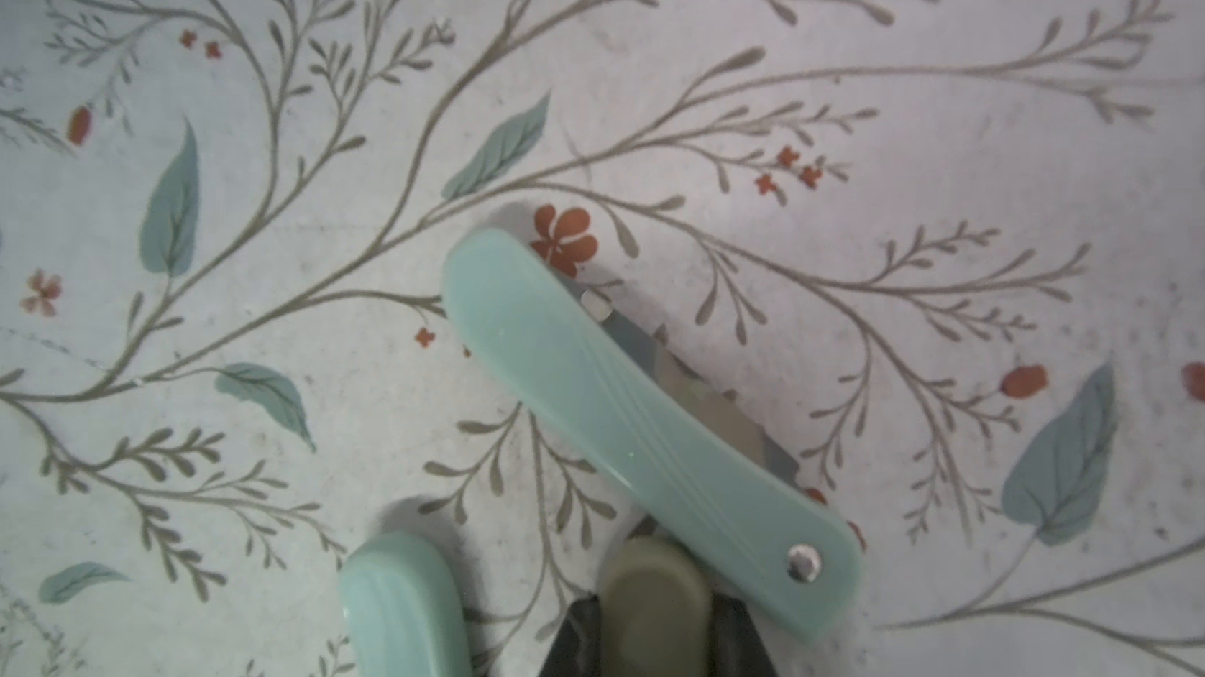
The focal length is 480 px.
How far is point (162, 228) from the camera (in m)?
0.112
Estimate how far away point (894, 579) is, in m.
0.097
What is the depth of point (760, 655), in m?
0.079
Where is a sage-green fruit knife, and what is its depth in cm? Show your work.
Pixel: (660, 433)
Edges: (451, 250), (851, 599)
Apparent span = sqrt((851 - 451)^2 + (599 - 250)^2) = 531 px
Actual span: about 10.1 cm
Distance from the camera = focal length * actual span / apparent span = 480 * 10.1 / 531 = 9.1 cm
